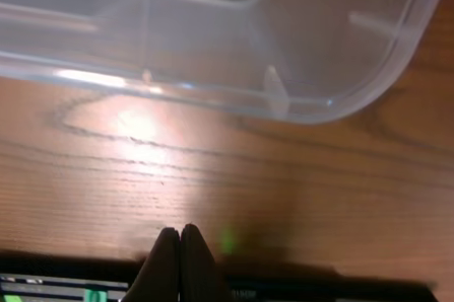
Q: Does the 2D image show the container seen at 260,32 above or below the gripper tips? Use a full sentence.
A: The container seen at 260,32 appears above the gripper tips in the 2D image.
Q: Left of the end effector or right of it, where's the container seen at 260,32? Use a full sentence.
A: Relative to my fingers, the container seen at 260,32 is on my right.
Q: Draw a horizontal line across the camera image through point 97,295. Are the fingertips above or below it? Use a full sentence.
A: The fingertips appear above point 97,295 in the camera image.
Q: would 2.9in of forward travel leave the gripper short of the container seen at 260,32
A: yes
